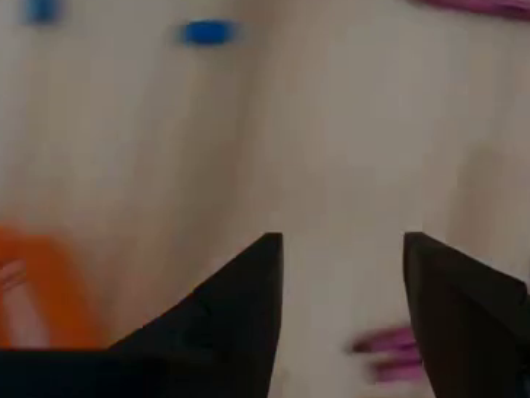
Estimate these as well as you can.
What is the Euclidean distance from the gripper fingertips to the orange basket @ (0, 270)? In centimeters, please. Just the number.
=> 19.7
